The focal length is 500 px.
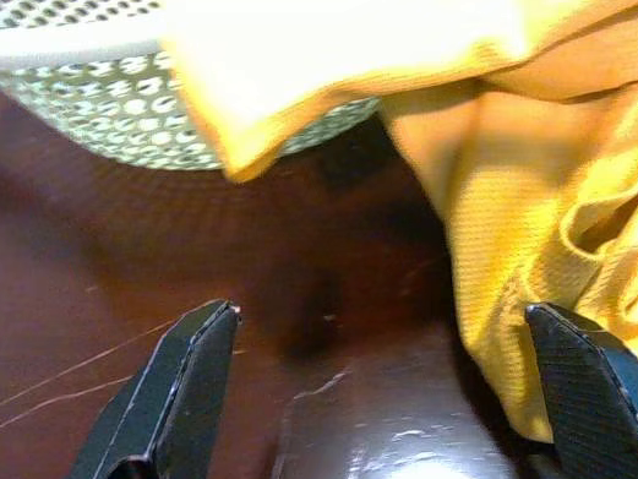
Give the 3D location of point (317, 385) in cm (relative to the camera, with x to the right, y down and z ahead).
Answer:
(0.0, 4.8, 16.2)

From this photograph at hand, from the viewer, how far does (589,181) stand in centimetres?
11.1

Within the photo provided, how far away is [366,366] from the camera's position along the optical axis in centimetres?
16.3

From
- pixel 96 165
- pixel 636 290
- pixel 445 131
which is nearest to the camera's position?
pixel 636 290

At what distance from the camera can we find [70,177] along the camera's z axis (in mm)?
270

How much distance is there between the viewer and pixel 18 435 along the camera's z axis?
16.7 cm

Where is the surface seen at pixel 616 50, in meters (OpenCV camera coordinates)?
(0.068, -0.043, 0.112)

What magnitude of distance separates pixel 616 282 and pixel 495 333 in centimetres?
3.2

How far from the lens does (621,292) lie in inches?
4.10

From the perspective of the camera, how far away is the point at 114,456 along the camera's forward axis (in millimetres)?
64

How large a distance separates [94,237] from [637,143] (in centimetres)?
21.4

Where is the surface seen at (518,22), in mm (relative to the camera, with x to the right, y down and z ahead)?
(44, -48, 110)

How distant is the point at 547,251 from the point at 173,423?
0.09 metres

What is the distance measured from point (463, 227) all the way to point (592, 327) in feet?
0.17

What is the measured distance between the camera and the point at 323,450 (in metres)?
0.15

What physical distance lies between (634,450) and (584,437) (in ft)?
0.05

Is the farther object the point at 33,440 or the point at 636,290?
the point at 33,440

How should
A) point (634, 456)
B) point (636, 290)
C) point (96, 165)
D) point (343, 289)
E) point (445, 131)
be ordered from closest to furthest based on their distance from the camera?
1. point (634, 456)
2. point (636, 290)
3. point (445, 131)
4. point (343, 289)
5. point (96, 165)

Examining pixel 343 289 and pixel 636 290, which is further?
pixel 343 289

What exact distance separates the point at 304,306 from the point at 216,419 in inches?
3.73

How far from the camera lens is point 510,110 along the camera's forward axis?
0.421 feet

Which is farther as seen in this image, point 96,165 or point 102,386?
point 96,165

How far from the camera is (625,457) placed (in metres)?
0.07
